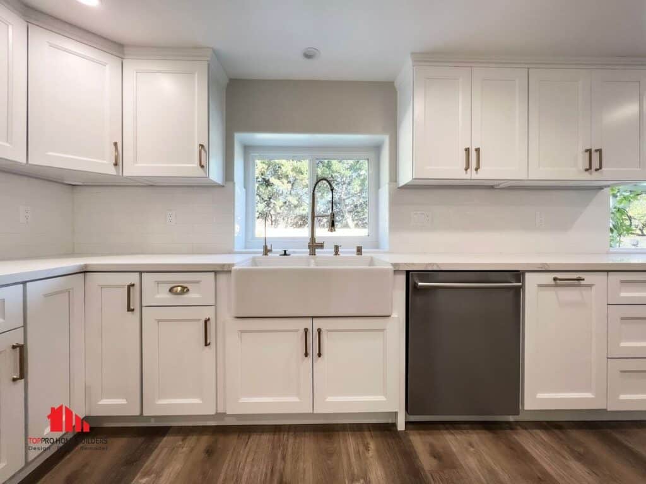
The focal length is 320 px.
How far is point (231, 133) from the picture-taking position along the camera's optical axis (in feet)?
7.32

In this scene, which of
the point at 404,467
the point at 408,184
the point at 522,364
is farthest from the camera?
the point at 408,184

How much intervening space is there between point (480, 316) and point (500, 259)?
366 millimetres

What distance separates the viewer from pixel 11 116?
144 centimetres

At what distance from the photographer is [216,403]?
1.59 meters

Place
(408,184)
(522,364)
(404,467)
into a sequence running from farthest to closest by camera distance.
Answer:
(408,184) > (522,364) > (404,467)

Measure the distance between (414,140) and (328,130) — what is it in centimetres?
64

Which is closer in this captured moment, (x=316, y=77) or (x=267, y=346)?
(x=267, y=346)

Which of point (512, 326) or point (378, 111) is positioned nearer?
point (512, 326)

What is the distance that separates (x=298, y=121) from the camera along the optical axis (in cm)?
224

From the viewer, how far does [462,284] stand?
1.57 m

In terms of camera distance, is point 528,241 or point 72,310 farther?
point 528,241

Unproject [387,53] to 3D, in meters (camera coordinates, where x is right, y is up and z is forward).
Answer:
(0.38, 1.13, 1.89)

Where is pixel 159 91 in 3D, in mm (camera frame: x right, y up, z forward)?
(-939, 866, 1821)

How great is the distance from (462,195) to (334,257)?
3.39ft

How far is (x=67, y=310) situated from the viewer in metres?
1.44

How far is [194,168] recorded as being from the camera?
1.85 metres

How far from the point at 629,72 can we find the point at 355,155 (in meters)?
1.74

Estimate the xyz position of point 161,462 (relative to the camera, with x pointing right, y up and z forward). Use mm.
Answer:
(-715, -976, 1396)

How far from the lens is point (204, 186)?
2189 millimetres

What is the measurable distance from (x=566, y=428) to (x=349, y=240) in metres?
1.68

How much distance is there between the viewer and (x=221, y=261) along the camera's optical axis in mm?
1690

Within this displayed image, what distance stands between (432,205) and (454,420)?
1.34 meters
